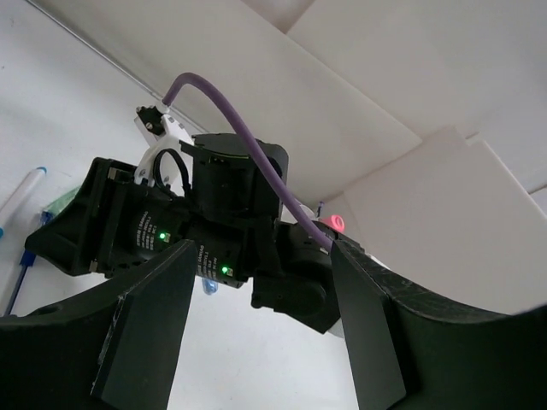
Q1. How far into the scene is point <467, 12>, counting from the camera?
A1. about 0.642 m

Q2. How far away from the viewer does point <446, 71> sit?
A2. about 0.756 m

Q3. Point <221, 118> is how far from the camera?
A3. about 0.767 m

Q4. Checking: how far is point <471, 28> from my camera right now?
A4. about 0.672 m

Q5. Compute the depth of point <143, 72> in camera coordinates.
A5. about 0.645 m

